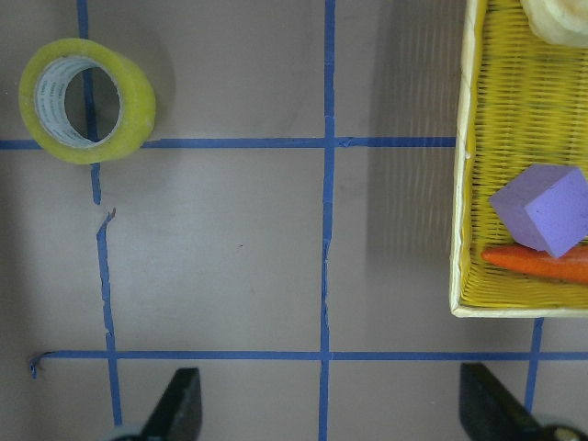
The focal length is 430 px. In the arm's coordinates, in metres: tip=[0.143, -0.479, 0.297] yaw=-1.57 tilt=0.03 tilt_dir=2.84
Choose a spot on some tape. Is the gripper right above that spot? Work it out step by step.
Tape: pixel (60, 60)
Going straight down, the gripper lands at: (311, 238)
Error right in the picture ≈ -0.224 m
Error up in the picture ≈ 0.178 m
Picture right, in the arm's axes = (cos(yaw), sin(yaw)) = (cos(-1.57), sin(-1.57)) = (0.001, -1.000)
Picture up, in the arm's axes = (-sin(yaw), cos(yaw)) = (1.000, 0.001)
Move = error right × picture right + error up × picture up = -0.224 × (0.001, -1.000) + 0.178 × (1.000, 0.001) = (0.178, 0.224) m
New position = tip + move = (0.143, -0.479) + (0.178, 0.224) = (0.321, -0.255) m
Distance to move = √(0.178² + 0.224²) = 0.286 m
Lined up (within 0.02 m)? 0.286 ≥ 0.02, so no
